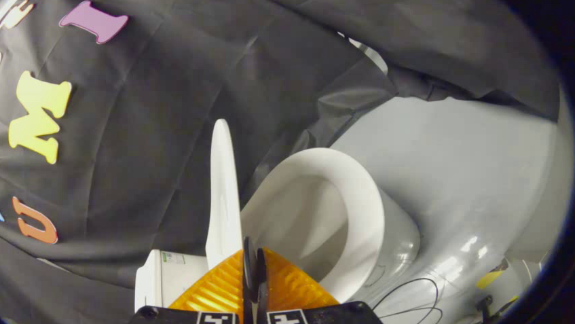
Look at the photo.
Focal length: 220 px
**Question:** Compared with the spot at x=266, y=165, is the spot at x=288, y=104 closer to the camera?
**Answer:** Yes

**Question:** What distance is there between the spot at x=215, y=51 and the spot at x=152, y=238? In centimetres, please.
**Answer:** It comes to 113 centimeters.

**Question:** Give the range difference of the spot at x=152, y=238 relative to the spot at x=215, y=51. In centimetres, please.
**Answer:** The gap is 19 centimeters.

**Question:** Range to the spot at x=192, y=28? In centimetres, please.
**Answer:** Maybe 65 centimeters.

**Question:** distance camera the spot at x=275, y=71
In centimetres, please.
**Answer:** Close to 90 centimeters.

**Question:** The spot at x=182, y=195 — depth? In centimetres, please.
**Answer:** Roughly 97 centimeters from the viewpoint.

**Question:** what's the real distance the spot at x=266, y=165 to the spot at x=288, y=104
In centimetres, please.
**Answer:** Around 40 centimeters.

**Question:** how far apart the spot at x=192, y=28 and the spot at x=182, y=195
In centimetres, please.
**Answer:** Around 88 centimeters.

